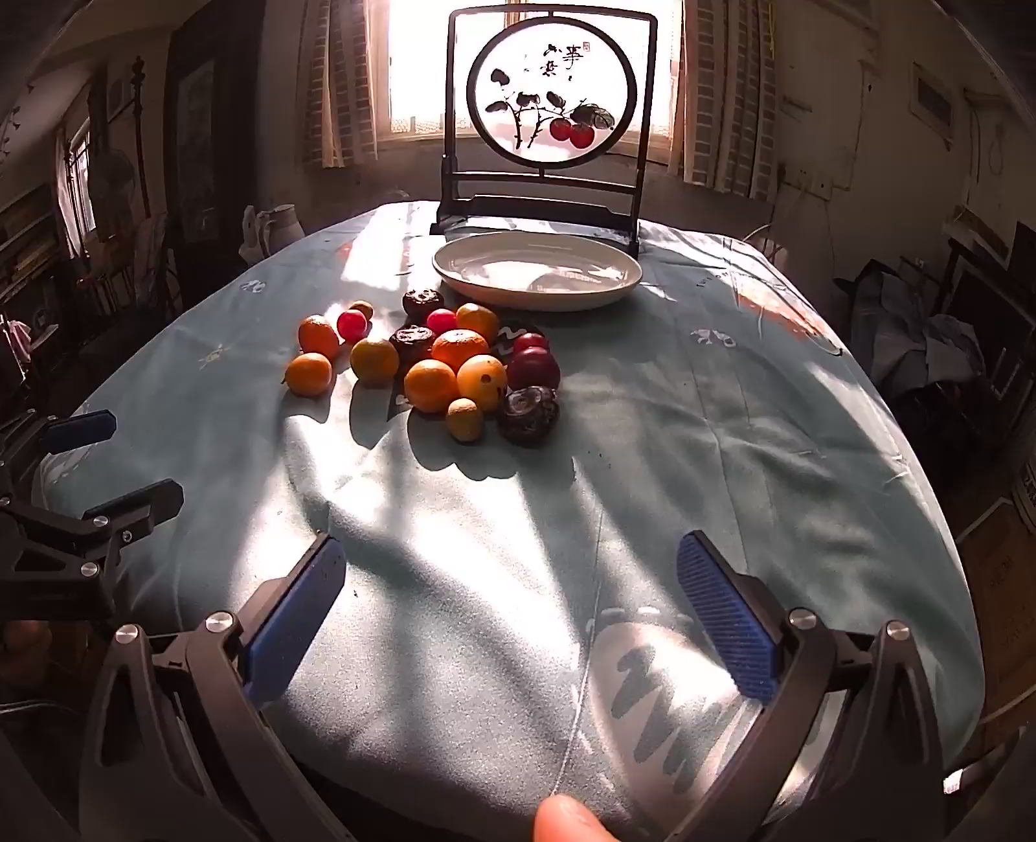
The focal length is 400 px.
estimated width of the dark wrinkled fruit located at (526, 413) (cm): 4
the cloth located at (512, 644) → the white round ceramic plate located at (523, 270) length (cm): 46
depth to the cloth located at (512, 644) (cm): 15
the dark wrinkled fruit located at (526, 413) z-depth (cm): 26
